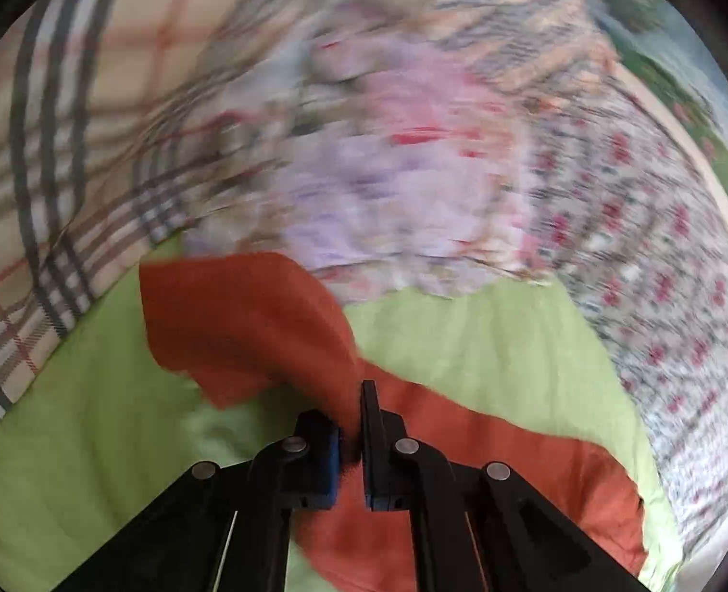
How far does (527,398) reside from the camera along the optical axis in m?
0.28

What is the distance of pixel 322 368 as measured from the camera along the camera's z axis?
0.318 feet

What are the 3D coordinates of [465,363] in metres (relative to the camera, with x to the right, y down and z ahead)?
(0.100, 0.065, 0.273)

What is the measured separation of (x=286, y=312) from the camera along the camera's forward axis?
0.336 feet

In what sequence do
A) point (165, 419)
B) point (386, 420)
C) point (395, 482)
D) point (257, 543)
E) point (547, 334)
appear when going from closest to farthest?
point (257, 543) < point (395, 482) < point (386, 420) < point (165, 419) < point (547, 334)

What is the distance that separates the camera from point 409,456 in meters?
0.07

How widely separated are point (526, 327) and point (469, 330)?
10.7 centimetres

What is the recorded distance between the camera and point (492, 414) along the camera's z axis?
25.1cm

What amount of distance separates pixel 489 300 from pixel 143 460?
0.37m

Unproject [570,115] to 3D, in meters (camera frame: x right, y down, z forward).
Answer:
(0.283, -0.248, 0.272)

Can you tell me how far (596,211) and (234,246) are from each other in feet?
1.52

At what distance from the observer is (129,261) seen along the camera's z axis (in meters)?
0.16

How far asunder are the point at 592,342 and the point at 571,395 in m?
0.12

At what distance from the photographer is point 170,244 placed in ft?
0.59

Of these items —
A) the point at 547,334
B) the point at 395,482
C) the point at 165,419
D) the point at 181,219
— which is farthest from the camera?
the point at 547,334

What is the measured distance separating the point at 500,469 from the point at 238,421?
0.435 feet

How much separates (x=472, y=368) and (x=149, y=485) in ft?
0.92

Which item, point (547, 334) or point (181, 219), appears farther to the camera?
point (547, 334)

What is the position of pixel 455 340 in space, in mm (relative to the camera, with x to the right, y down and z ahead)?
(91, 43, 284)

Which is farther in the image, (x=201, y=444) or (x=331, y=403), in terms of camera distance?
(x=201, y=444)

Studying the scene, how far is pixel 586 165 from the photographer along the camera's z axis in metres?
0.30

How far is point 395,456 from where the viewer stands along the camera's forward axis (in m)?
0.07

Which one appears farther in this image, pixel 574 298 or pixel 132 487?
pixel 574 298
